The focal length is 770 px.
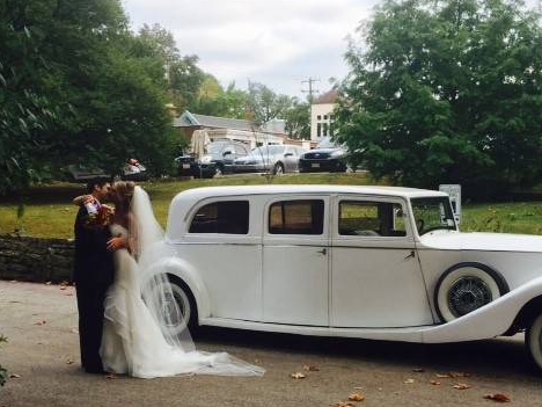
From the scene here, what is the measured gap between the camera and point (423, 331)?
7725mm

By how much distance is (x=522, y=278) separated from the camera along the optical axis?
766cm

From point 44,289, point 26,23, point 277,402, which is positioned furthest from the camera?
point 44,289

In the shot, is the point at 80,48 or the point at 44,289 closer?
the point at 44,289

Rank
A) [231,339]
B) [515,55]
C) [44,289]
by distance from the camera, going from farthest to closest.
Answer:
[515,55] > [44,289] > [231,339]

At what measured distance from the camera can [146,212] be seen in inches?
333

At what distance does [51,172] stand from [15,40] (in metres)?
0.78

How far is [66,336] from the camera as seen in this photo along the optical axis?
9.64m

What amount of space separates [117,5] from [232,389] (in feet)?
77.1

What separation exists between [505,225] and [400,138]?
618cm

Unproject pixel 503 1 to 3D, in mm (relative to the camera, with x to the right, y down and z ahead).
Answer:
(6682, -5791, 22366)

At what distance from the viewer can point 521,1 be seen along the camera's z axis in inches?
878

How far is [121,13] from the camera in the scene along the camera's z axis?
1121 inches

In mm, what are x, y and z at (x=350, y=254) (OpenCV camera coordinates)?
(849, 547, 8218)

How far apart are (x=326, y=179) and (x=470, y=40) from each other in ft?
30.0

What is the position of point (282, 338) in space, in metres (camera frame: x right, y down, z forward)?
(0.14, 1.66, 9.45)

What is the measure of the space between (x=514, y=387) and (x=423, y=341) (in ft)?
3.31

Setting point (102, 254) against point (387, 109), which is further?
point (387, 109)

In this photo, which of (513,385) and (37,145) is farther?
(513,385)

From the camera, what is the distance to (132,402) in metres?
6.63

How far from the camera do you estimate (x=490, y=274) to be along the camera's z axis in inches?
301

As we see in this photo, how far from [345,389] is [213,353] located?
6.53ft

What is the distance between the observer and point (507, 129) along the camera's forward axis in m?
20.6
